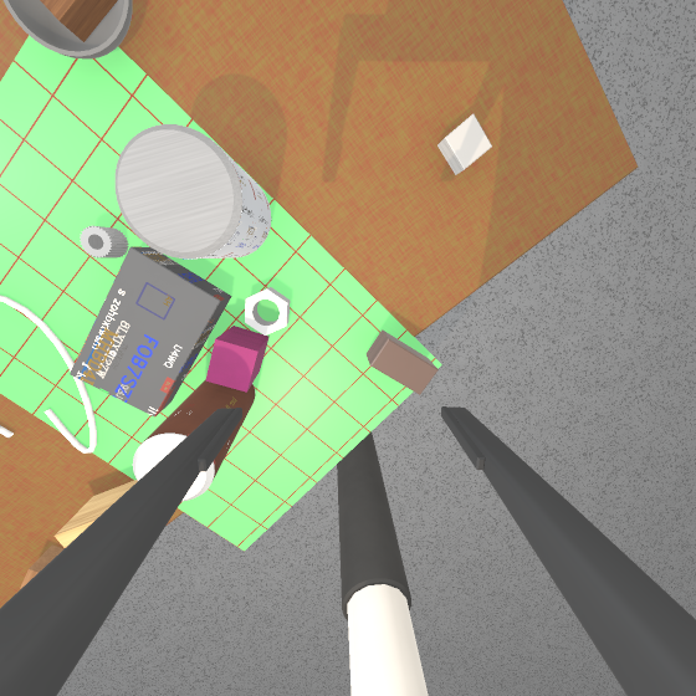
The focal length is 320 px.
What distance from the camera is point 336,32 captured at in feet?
0.868

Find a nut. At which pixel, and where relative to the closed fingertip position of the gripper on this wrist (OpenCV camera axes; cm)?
[257, 320], offset (-8.4, -5.2, 18.1)

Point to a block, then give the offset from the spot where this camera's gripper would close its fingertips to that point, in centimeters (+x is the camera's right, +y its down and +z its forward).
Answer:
[400,362], offset (5.1, -1.2, 17.4)

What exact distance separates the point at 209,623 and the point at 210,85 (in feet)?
6.033

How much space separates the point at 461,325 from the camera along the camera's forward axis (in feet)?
3.532

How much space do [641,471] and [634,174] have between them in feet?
3.600

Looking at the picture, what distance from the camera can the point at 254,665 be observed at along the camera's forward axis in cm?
146.2

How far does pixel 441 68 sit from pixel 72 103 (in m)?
0.308

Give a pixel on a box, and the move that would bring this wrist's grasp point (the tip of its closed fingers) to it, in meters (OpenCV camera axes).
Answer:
[149, 331], offset (-0.173, -0.040, 0.158)

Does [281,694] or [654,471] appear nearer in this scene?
[654,471]

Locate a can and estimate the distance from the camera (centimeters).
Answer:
(187, 424), 22.4 centimeters

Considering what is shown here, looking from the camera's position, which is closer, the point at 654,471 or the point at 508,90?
the point at 508,90

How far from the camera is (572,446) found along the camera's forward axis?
1.232 m

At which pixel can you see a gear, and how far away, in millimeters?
(111, 241), 276 millimeters

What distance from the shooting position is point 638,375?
116.4 centimetres

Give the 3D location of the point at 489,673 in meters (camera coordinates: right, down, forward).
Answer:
(0.679, 1.565, 1.562)

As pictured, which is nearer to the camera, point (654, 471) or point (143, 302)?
point (143, 302)

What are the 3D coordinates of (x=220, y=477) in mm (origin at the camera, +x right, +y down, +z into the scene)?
(-146, 149, 371)

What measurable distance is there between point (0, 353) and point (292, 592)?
1.455 meters

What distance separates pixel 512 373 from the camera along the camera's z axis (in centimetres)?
113.5

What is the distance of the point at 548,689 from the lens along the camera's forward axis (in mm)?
1619

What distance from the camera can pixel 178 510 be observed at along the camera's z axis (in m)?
0.382
